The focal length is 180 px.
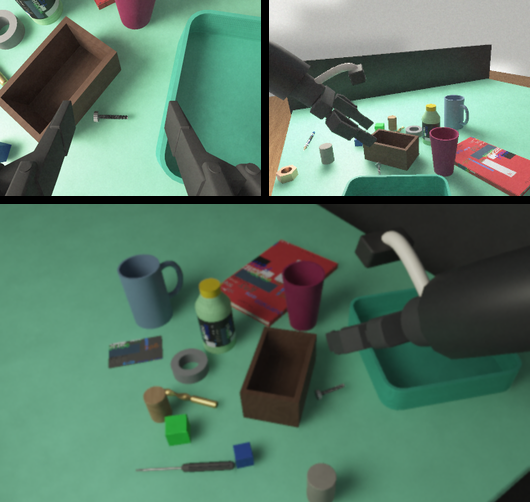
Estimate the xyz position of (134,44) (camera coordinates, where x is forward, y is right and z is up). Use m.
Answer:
(0.255, 0.005, 0.077)

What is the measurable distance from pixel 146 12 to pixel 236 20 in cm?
10.7

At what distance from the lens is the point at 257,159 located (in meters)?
0.22

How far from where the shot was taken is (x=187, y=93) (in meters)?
0.23

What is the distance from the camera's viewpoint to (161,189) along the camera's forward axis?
8.47 inches

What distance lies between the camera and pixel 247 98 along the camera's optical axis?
230mm

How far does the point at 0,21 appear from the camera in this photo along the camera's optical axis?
26.0 cm

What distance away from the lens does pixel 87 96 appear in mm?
203

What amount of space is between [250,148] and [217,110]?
0.184ft

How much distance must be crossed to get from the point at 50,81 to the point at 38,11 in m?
0.10

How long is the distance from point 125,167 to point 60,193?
0.09 meters

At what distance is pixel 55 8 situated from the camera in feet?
0.83

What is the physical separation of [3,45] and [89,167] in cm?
21.6

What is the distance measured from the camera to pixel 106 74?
21.0 cm

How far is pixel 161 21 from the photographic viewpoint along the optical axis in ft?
0.85

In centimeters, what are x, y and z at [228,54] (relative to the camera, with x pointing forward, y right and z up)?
(24.3, 12.9, 5.8)

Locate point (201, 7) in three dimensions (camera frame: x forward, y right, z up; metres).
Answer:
(0.262, 0.101, 0.131)
